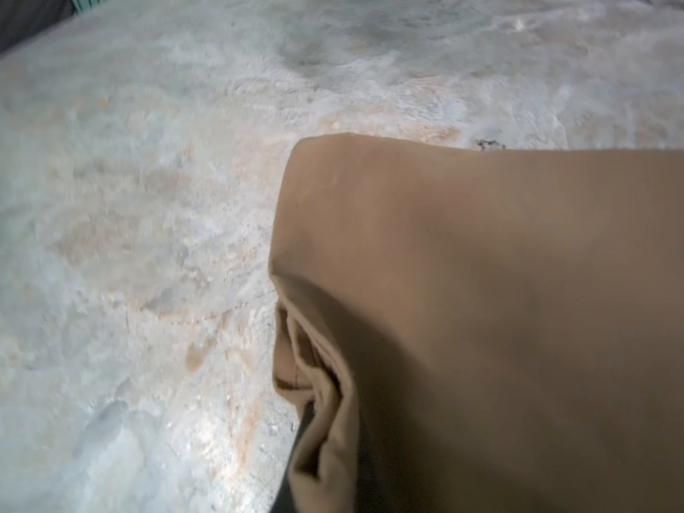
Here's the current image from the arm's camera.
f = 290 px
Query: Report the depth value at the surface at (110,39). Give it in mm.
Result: 305
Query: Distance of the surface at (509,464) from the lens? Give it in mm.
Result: 101
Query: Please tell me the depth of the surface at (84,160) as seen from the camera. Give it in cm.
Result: 21.4
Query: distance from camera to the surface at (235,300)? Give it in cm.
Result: 15.5
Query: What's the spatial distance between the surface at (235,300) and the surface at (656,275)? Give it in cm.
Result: 18.8
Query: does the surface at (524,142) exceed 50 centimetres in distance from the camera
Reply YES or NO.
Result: NO.
